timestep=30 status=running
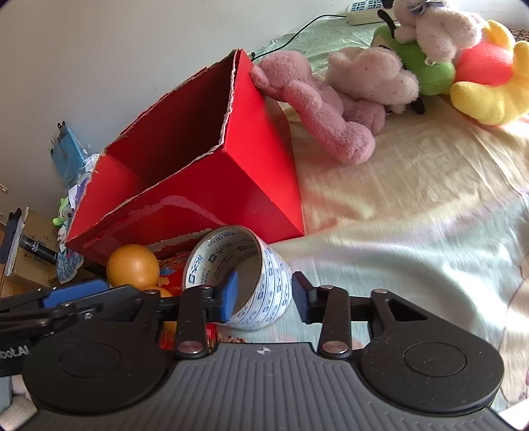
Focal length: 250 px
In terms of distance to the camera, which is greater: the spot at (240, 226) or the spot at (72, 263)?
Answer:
The spot at (72, 263)
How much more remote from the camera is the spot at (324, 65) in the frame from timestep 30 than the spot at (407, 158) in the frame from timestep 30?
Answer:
154 millimetres
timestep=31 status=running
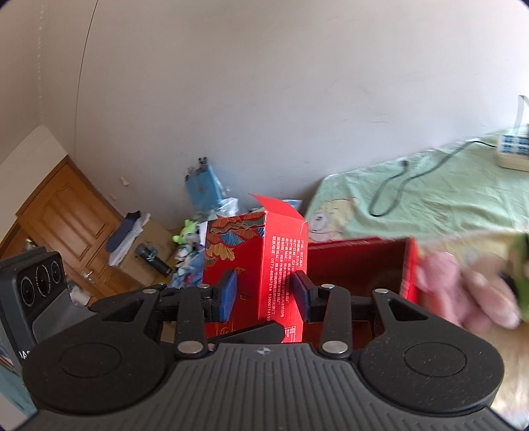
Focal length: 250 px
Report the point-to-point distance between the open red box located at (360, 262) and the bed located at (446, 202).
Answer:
256 millimetres
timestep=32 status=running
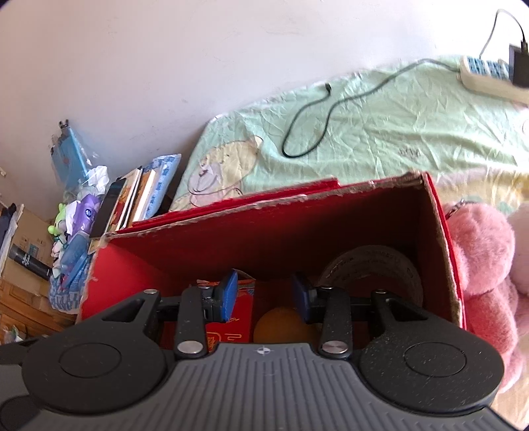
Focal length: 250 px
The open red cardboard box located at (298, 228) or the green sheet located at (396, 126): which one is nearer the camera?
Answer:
The open red cardboard box
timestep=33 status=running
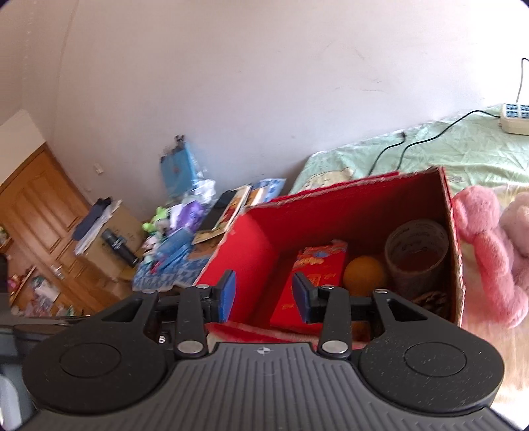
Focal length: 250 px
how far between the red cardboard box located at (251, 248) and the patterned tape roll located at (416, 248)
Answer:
250 millimetres
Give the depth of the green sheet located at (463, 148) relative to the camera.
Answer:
371 millimetres
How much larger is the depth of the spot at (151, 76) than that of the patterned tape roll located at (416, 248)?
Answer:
475 millimetres
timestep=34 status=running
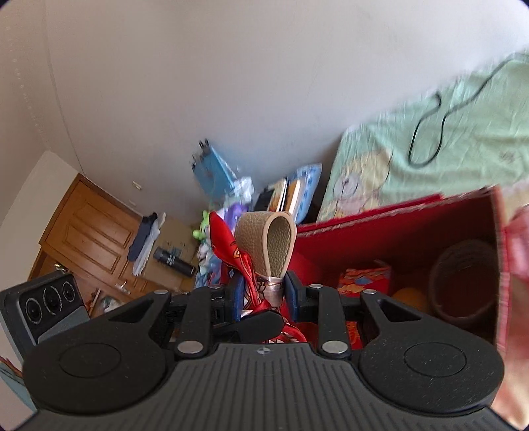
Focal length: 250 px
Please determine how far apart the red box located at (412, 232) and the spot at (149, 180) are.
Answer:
1569 millimetres
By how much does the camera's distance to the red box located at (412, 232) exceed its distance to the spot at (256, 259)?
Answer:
79 millimetres
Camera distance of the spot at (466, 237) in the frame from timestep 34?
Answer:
181 millimetres
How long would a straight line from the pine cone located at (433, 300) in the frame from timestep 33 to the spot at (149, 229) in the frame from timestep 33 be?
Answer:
1127 millimetres
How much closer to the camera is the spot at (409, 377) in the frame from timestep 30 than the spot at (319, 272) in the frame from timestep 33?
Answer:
277 millimetres
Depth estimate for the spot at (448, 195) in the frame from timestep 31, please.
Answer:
424 millimetres
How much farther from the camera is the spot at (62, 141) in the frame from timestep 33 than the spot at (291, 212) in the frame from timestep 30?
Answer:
1272 millimetres
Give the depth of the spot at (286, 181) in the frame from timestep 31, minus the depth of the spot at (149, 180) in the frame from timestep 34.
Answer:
-551 millimetres
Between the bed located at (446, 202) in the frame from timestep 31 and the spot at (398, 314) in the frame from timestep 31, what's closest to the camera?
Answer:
The spot at (398, 314) in the frame from timestep 31
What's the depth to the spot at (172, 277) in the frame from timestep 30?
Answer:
238 millimetres
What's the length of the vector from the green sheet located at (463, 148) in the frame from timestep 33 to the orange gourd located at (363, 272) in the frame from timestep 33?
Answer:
369 millimetres
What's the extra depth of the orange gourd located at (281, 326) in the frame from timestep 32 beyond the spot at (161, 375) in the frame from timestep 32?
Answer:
133 millimetres
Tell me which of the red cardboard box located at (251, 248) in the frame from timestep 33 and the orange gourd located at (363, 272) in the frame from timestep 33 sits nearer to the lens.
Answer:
The orange gourd
